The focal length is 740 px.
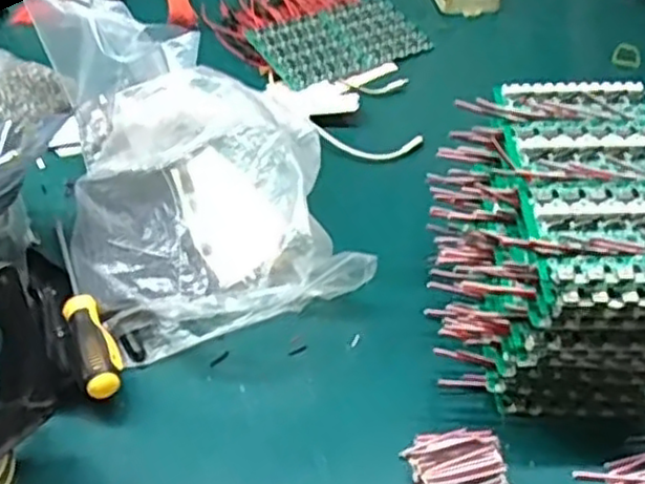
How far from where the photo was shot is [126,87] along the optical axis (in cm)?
64.4

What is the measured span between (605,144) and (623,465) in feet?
0.650

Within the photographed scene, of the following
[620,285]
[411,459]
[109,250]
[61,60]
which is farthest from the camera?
[61,60]

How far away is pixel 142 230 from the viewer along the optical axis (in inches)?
22.28

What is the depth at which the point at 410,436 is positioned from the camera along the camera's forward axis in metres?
0.468

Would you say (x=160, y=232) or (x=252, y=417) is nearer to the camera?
(x=252, y=417)

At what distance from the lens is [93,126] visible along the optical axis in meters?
0.661

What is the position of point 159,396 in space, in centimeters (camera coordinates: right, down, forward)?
(-10.8, 10.2, 49.0)

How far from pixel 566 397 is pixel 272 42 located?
1.615 ft

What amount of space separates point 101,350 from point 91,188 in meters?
0.179

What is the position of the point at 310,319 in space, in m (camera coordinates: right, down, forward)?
(-0.009, 0.057, 0.547)

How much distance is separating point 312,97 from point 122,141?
20.3 cm

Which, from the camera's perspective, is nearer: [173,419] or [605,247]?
[605,247]

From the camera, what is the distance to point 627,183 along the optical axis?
452mm

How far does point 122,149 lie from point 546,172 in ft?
1.181

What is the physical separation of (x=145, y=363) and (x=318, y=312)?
13.1 centimetres

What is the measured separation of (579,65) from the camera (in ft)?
3.517

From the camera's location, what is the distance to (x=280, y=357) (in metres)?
0.519

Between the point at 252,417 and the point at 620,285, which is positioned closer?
the point at 620,285

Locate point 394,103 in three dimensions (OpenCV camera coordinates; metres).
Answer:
(0.075, -0.143, 0.759)

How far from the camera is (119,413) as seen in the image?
1.566 feet

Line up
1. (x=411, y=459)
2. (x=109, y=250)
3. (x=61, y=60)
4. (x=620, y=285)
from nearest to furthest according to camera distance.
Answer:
1. (x=620, y=285)
2. (x=411, y=459)
3. (x=109, y=250)
4. (x=61, y=60)

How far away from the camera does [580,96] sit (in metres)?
0.510
